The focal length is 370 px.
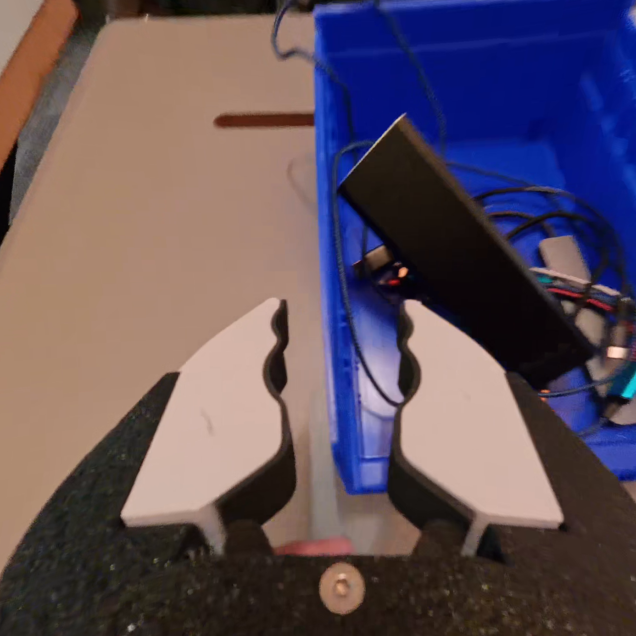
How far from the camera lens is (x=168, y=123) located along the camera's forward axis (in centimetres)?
37.5

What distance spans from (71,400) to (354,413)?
7.75 inches

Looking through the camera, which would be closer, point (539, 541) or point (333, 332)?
point (539, 541)

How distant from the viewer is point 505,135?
1.054 feet

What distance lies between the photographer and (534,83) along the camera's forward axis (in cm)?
28.4

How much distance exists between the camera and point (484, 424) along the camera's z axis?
0.244 ft

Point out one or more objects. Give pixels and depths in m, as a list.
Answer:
- table (143, 227): 0.321 m
- tilted black divider (453, 247): 0.197 m

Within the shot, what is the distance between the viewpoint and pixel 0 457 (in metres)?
0.249

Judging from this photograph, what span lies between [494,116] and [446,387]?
313mm

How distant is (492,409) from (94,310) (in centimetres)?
29.6

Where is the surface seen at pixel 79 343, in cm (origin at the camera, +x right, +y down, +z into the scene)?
(-17.0, 1.9, 28.0)

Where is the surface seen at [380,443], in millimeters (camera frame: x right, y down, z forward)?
(41, 80, 227)

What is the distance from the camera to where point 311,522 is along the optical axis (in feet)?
0.697

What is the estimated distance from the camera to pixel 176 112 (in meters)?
0.381

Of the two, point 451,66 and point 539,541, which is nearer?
point 539,541

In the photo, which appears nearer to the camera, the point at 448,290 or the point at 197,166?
the point at 448,290

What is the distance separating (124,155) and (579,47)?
0.380 meters

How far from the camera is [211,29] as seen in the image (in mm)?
436
